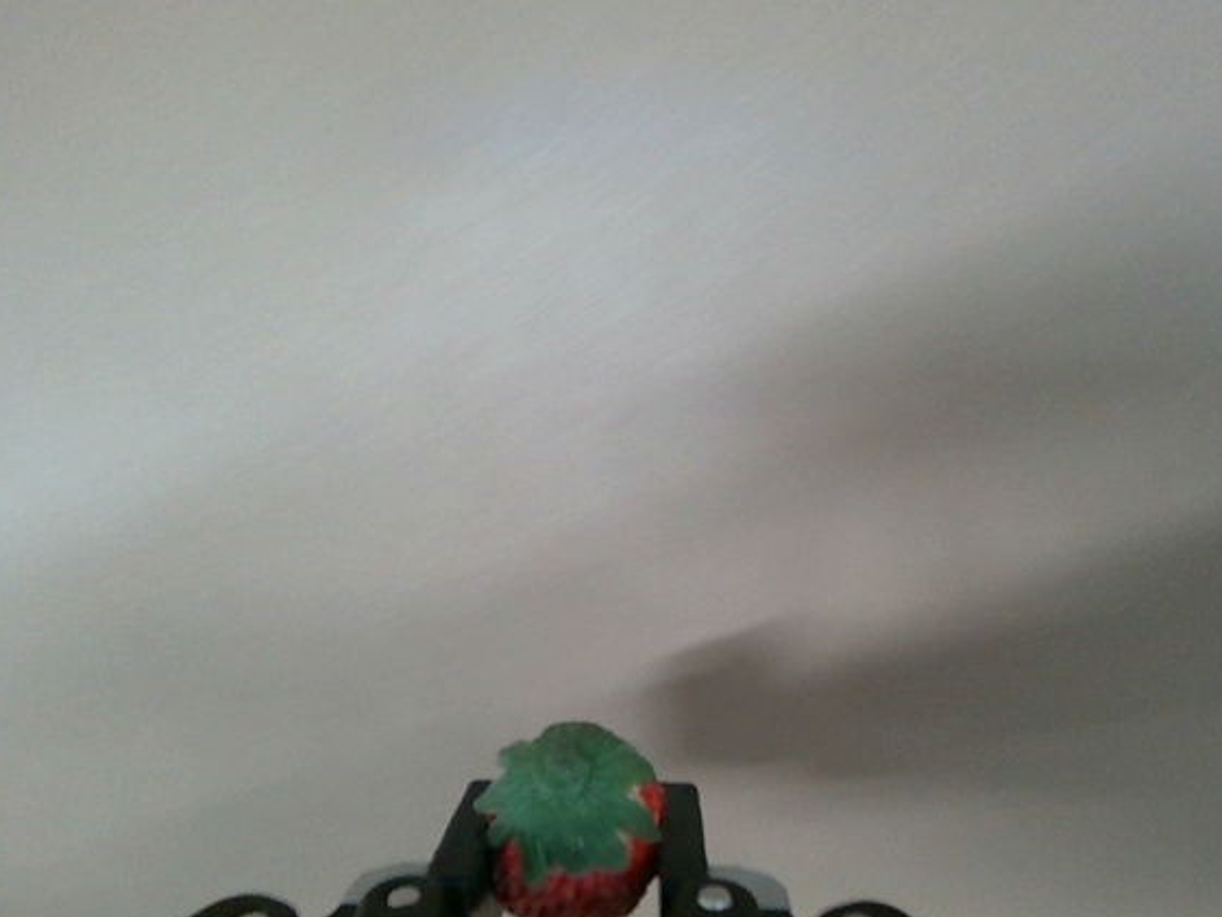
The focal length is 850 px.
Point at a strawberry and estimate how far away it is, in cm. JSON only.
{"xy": [576, 800], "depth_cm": 13.5}
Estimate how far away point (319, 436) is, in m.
0.20
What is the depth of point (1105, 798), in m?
0.18
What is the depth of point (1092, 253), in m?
0.15
